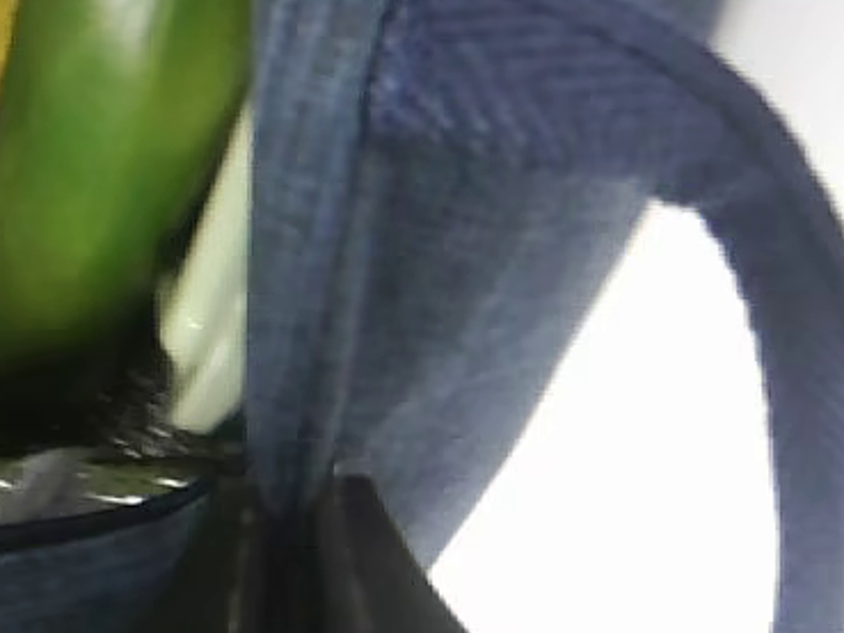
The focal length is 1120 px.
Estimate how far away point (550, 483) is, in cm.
27.1
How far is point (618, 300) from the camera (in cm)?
26.0
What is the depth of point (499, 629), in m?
0.28
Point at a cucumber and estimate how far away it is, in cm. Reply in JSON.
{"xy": [122, 90], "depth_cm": 16.7}
